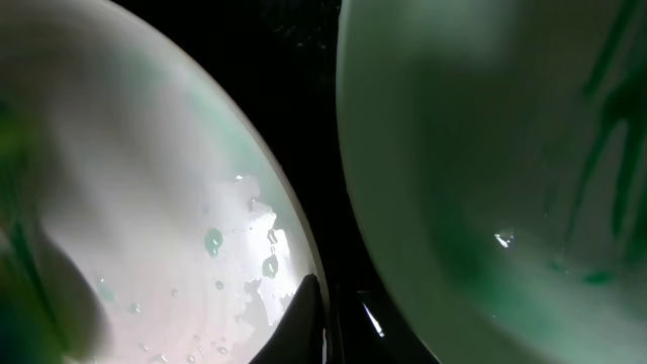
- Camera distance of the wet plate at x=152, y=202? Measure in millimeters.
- Depth: 106 millimeters.
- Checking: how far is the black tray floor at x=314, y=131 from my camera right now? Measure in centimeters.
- Depth: 8.9 centimeters.
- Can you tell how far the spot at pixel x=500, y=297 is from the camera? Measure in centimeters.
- I'd say 8.7 centimeters.
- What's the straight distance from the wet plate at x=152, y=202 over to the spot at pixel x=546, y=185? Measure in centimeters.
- I'd say 11.2 centimeters.
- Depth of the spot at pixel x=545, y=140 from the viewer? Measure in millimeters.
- The camera is 74 millimeters from the spot at pixel x=545, y=140.
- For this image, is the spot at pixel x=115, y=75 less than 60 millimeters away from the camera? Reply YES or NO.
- NO
